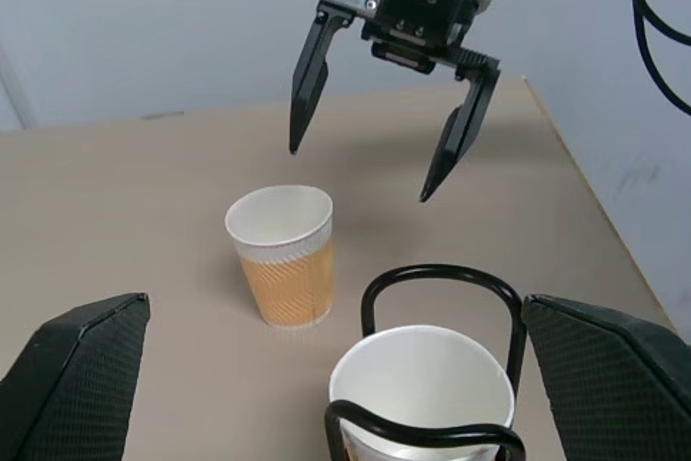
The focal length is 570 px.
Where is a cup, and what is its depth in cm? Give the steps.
Location: (280, 224)
Edges: (279, 186), (279, 327)
Size in pixels = 327 - 186 = 141 px
Actual size ≈ 9.7 cm
Distance from the camera = focal length * actual size / size in pixels = 570 * 9.7 / 141 = 39.2 cm
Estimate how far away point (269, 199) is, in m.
0.381
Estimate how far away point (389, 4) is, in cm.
26.6
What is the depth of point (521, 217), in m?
0.441
